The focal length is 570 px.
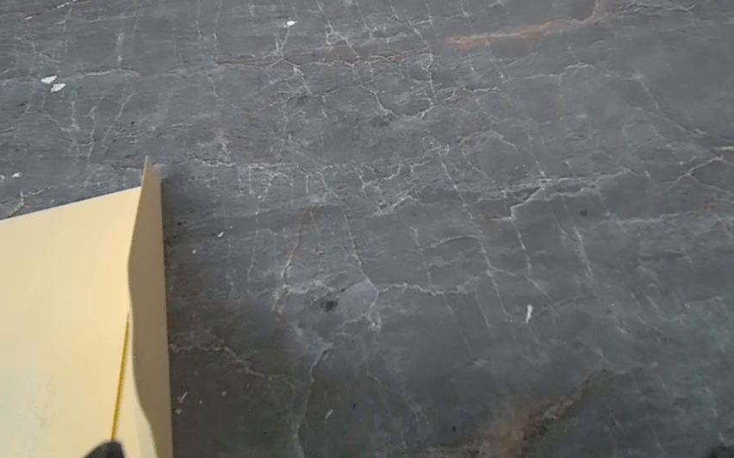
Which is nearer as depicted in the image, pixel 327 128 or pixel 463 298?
pixel 463 298

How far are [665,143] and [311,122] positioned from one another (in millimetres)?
151

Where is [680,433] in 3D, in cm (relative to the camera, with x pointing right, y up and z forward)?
(9.4, -5.6, 17.2)

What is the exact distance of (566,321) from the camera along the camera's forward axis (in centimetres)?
19.2

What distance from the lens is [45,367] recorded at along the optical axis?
0.644 feet

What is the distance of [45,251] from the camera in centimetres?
21.8

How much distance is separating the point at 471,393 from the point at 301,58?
6.38 inches

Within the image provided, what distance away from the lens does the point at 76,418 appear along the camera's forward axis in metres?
0.19

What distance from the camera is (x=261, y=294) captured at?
0.20 metres

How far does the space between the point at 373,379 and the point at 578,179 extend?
108 mm

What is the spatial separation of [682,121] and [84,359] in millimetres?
242

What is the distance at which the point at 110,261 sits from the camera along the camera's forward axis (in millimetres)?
215

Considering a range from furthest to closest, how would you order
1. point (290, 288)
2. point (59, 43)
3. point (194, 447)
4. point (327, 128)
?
point (59, 43) → point (327, 128) → point (290, 288) → point (194, 447)

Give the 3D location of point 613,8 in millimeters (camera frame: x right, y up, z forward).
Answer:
(129, 108, 276)

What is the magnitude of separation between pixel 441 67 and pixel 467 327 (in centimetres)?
12.0

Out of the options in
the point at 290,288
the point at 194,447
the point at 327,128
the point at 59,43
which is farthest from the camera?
the point at 59,43

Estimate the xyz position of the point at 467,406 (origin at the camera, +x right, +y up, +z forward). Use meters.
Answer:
(0.031, -0.049, 0.181)

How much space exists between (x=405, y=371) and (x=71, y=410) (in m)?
0.10

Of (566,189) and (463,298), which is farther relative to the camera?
(566,189)

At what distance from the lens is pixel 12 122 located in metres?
0.25

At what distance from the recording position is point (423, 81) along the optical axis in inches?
10.03

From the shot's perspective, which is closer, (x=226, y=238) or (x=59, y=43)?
(x=226, y=238)

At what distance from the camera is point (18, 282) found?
0.696ft
